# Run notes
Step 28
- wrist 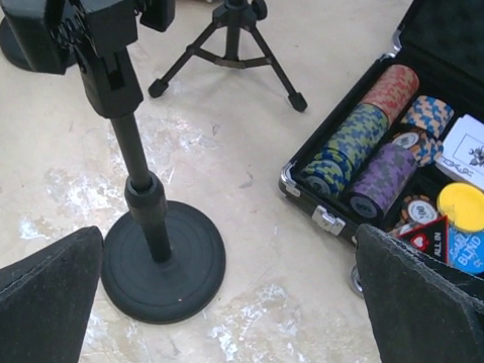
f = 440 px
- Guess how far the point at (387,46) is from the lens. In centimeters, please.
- about 53.6 cm
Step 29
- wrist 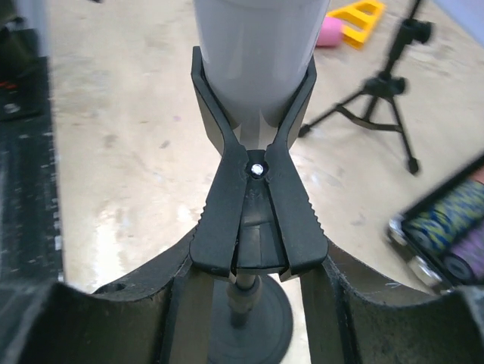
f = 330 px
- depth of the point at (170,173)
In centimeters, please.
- about 43.0 cm
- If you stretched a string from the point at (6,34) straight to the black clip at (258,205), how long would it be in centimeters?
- about 52.5 cm
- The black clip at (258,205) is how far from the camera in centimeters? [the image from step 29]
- about 10.7 cm
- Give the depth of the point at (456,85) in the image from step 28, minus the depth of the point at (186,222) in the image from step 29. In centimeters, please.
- 7.2 cm
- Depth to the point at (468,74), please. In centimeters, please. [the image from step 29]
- about 51.4 cm
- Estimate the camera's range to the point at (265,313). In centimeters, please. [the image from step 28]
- about 37.3 cm
